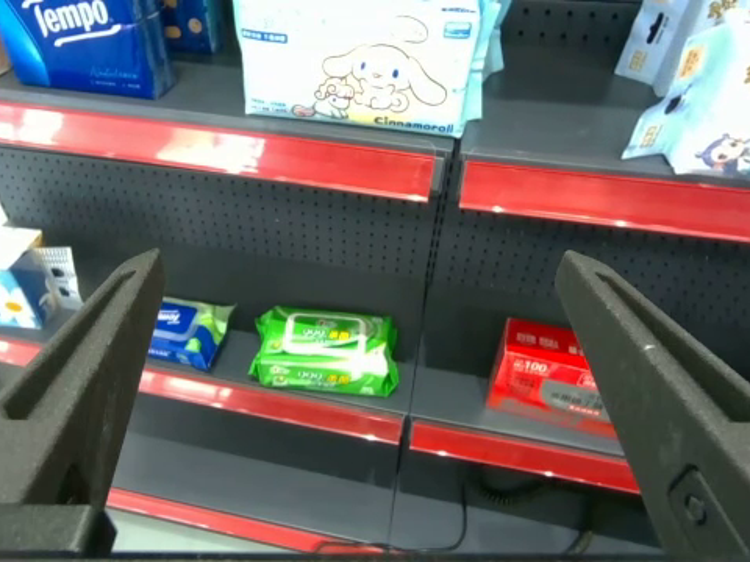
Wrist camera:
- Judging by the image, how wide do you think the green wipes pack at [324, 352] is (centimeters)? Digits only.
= 10.9
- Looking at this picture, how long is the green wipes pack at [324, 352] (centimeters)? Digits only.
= 17.8
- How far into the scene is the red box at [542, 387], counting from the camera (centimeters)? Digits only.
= 67.5
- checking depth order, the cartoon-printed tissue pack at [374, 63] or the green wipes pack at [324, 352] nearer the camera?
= cartoon-printed tissue pack
